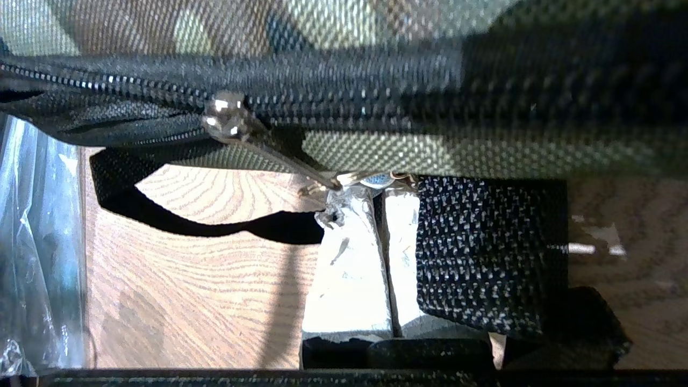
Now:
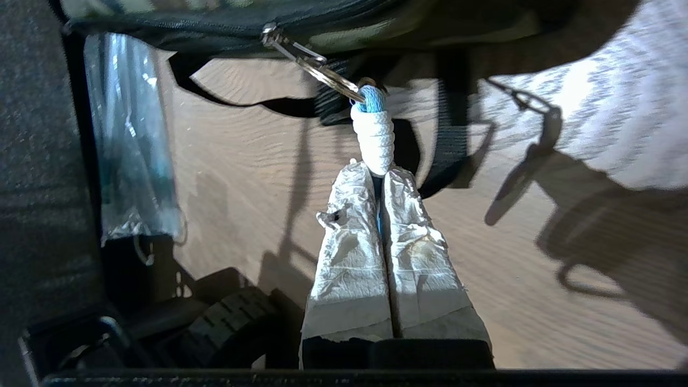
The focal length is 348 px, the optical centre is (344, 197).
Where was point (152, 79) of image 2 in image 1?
[72, 163]
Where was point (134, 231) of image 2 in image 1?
[10, 371]
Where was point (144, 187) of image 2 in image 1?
[37, 305]
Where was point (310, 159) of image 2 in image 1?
[297, 289]
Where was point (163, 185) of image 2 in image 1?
[67, 301]
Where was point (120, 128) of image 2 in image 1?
[11, 226]
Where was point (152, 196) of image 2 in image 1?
[48, 317]
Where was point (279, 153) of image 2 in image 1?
[250, 276]
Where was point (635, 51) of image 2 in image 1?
out of view
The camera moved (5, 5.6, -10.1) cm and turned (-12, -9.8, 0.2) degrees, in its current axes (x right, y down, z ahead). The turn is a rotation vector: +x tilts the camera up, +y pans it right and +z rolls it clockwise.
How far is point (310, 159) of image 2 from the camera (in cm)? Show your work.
Same point in image 1: (297, 289)
Lens distortion: small
Without the rotation = (297, 289) rotated by (12, 9.8, -0.2) degrees = (358, 214)
Parallax in y = 214 - 159 = 55 px
Pixels from centre = 214 - 197 = 17 px
Depth = (focal length × move down - pixels from centre × move ahead) / parallax = (348 × 5.6 - 17 × (-10.1)) / 55 = (1948.8 - (-171.7)) / 55 = 2120.5 / 55 = 38.6 cm
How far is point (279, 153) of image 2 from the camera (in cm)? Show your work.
Same point in image 1: (250, 276)
Lens distortion: small
Without the rotation = (250, 276) rotated by (12, 9.8, -0.2) degrees = (313, 201)
Parallax in y = 201 - 153 = 48 px
Pixels from centre = 201 - 197 = 4 px
Depth = (focal length × move down - pixels from centre × move ahead) / parallax = (348 × 5.6 - 4 × (-10.1)) / 48 = (1948.8 - (-40.4)) / 48 = 1989.2 / 48 = 41.4 cm
